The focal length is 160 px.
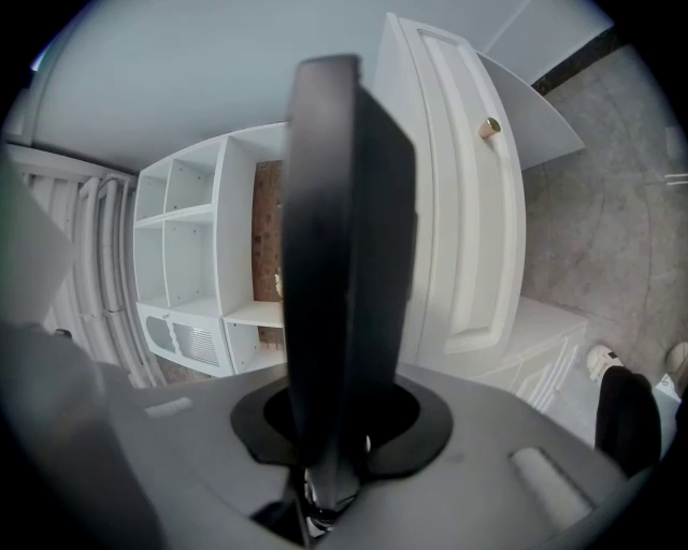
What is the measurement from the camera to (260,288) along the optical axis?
0.80 metres

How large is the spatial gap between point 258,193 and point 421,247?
2.910 ft

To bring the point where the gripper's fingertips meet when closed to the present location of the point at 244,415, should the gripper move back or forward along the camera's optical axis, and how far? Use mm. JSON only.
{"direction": "back", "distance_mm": 65}

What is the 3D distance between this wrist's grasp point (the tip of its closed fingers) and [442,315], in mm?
115

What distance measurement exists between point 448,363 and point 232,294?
0.71 meters

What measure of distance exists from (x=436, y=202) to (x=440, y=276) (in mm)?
69

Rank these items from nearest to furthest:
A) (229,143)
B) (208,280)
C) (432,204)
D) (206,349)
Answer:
(432,204), (229,143), (206,349), (208,280)

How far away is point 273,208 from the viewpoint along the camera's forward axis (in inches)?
29.46

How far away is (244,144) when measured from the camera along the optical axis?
47.6 centimetres

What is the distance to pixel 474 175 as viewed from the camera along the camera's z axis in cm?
12.6

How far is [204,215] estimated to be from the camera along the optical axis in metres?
0.49

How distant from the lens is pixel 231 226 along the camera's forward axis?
54.0 centimetres

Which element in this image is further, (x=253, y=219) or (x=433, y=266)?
(x=253, y=219)

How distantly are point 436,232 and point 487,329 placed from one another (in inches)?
5.44

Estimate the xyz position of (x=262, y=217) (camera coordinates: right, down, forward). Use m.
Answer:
(-0.423, -0.303, 0.753)

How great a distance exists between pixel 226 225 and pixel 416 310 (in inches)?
26.01

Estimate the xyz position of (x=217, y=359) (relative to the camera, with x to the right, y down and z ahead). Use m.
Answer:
(-0.521, 0.335, 0.521)

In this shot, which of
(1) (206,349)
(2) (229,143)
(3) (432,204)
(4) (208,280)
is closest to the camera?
(3) (432,204)

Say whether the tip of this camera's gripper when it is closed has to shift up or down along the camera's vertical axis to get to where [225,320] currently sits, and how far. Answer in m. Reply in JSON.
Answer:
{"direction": "down", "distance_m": 0.107}

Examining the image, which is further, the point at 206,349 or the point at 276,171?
the point at 276,171

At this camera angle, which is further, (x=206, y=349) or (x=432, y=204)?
(x=206, y=349)

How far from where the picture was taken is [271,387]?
63 millimetres

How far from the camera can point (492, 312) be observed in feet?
0.50

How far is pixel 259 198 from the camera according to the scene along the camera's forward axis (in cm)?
73.7

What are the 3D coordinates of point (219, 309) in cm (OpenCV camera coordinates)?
(-45.8, 12.0, 50.1)

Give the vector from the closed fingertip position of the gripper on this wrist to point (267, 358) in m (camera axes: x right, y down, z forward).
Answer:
(-0.369, 0.336, 0.583)

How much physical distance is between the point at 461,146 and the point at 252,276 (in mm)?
919
